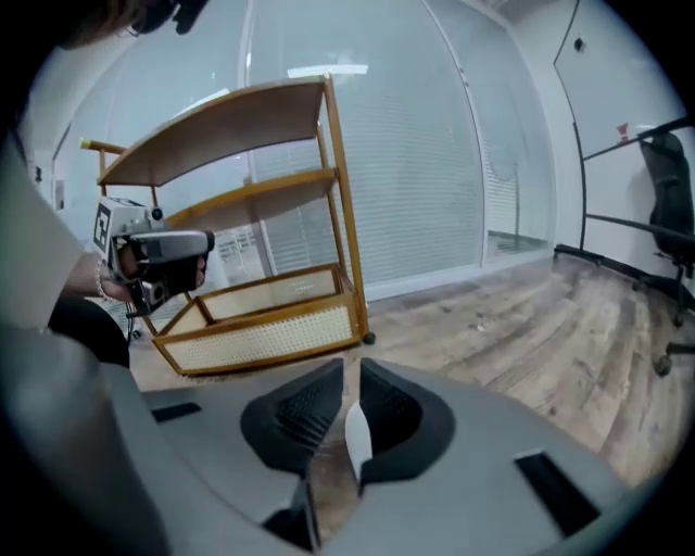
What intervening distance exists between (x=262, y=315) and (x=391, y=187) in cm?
66.0

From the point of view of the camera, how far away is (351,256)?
0.389m

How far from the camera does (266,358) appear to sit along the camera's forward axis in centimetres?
39.5

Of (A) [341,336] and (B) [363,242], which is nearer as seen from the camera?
(A) [341,336]

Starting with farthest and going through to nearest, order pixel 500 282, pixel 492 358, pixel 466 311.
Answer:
pixel 500 282 > pixel 466 311 > pixel 492 358

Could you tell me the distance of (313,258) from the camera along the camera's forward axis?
67.2 cm

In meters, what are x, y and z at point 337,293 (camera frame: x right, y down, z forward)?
(-0.056, 0.071, 0.689)

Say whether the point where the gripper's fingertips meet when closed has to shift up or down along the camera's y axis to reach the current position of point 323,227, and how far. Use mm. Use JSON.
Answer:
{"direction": "up", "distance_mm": 250}

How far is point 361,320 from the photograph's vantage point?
0.431 metres

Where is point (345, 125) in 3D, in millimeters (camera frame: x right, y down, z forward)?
(-18, -600, 513)

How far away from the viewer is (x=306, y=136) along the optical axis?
0.452m

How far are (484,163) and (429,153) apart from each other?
333 mm

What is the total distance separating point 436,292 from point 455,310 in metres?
0.158

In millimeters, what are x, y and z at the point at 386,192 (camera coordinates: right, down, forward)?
(149, -351, 632)

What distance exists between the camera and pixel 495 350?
343 millimetres

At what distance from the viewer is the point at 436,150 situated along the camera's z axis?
1.899ft

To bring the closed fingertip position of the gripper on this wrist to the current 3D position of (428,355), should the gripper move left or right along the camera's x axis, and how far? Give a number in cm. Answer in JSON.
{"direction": "right", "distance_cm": 22.0}

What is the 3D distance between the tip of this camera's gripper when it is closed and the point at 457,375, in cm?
38.5

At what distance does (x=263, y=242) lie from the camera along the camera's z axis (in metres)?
0.614

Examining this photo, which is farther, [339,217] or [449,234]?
[449,234]

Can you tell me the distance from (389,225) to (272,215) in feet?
1.551

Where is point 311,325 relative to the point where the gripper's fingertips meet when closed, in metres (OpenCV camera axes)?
(-0.091, 0.068, 0.289)

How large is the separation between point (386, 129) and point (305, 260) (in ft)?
2.111

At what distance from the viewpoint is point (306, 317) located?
1.269 feet

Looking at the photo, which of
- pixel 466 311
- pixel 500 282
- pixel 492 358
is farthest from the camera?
pixel 500 282

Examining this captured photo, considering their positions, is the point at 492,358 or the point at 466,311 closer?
the point at 492,358

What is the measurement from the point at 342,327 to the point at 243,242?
529 millimetres
